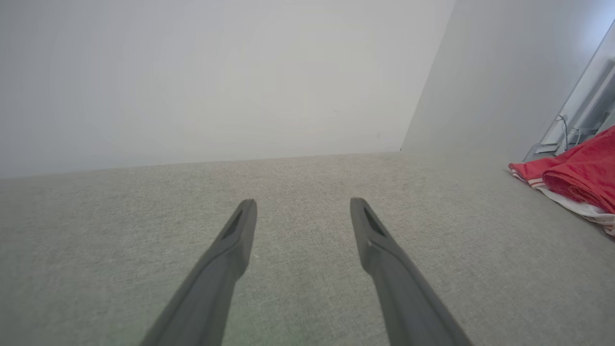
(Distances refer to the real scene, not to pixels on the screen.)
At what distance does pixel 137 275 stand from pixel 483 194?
375 mm

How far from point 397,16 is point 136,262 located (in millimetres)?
599

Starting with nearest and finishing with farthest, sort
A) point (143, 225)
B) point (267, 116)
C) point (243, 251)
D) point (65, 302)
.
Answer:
point (243, 251), point (65, 302), point (143, 225), point (267, 116)

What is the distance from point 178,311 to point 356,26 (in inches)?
21.32

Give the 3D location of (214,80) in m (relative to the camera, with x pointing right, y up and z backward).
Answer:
(-0.168, 0.155, -0.425)

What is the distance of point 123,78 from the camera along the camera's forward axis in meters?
0.370

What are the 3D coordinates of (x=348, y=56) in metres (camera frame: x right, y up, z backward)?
(0.088, 0.233, -0.502)

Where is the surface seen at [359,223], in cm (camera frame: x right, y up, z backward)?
(1.9, -2.1, -8.7)

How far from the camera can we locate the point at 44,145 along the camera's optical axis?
0.369 m

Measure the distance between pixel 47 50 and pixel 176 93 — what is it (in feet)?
0.579

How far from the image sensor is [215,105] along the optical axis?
448 millimetres

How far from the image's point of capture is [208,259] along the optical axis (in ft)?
0.233

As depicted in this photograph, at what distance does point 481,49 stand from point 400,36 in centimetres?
30.3

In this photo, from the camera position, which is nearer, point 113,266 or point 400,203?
point 113,266

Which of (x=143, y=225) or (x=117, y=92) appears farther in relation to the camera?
(x=117, y=92)

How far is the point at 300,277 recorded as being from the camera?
6.42 inches

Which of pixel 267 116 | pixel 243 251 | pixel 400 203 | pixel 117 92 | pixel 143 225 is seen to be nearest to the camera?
pixel 243 251

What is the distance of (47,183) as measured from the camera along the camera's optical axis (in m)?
0.231

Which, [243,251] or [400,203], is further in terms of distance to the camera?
[400,203]

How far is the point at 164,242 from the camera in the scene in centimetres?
17.5

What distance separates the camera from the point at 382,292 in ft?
0.225

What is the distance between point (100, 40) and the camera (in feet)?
1.098

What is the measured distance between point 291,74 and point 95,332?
0.456m
